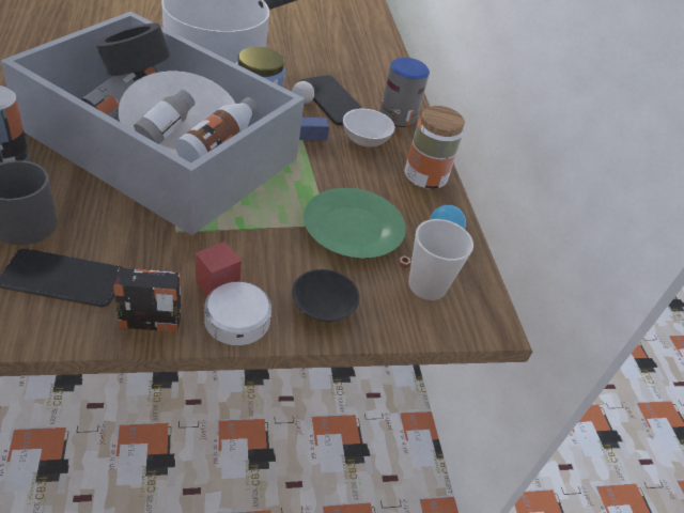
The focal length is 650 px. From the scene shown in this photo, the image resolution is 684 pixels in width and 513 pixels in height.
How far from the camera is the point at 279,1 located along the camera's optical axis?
1.294 m

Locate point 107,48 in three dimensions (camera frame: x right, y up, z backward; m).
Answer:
(-0.364, 0.322, -1.012)

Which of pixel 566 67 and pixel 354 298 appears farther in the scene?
pixel 566 67

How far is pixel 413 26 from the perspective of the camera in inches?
72.61

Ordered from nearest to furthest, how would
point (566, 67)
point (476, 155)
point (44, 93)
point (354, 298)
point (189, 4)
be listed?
point (354, 298) → point (44, 93) → point (566, 67) → point (189, 4) → point (476, 155)

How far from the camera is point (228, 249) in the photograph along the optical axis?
2.865 feet

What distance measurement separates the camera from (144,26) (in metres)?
1.073

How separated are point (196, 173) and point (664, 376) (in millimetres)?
1564

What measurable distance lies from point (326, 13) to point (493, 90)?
47.3 centimetres

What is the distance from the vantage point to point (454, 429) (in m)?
1.515

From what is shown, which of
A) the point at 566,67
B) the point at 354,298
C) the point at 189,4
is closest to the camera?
the point at 354,298

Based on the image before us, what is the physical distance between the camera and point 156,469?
1.450 metres

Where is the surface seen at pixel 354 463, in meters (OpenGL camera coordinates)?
(0.029, -0.486, -1.534)

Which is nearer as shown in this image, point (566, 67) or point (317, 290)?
point (317, 290)

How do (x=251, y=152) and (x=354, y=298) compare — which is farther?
(x=251, y=152)

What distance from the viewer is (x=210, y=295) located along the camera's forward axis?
2.751 feet

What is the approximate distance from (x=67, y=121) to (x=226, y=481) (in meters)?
0.866

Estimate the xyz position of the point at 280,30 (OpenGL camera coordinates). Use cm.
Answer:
(-13.7, 50.3, -145.2)

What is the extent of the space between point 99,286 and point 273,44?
0.757 m

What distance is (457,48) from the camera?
1515mm

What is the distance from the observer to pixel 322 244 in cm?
96.2

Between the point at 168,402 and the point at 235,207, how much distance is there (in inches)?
29.44

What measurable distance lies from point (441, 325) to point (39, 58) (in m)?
0.747
